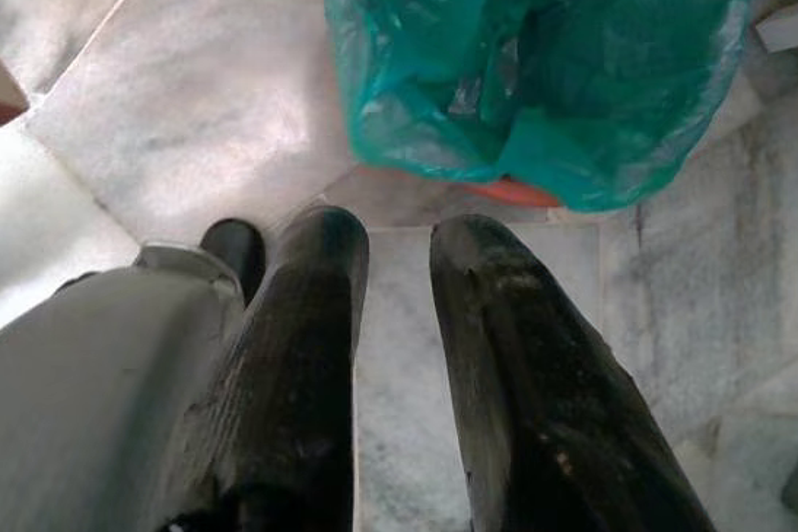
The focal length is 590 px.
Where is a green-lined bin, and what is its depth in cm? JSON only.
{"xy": [546, 16], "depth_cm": 53.2}
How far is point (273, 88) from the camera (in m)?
0.613
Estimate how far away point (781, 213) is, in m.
0.692
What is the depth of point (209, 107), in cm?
60.7
